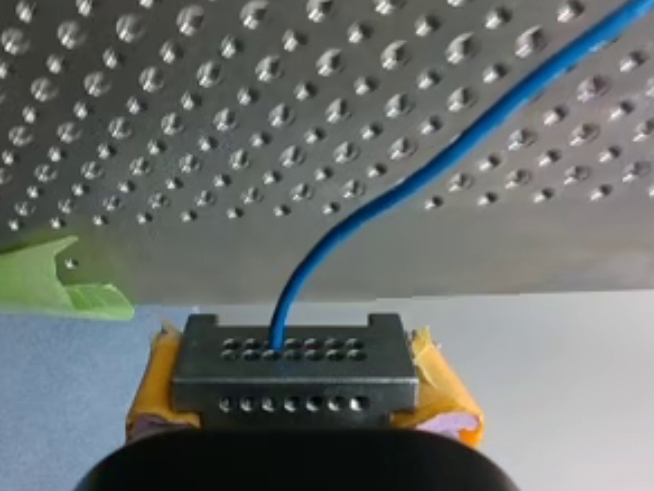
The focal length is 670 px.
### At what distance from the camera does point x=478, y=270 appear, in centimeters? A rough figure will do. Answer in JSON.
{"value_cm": 30}

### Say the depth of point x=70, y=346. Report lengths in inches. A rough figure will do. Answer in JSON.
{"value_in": 17}

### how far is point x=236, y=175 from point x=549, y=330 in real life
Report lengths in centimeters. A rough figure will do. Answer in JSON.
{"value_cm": 38}

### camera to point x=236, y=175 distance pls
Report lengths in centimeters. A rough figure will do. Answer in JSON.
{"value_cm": 26}

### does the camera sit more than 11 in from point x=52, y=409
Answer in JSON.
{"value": true}

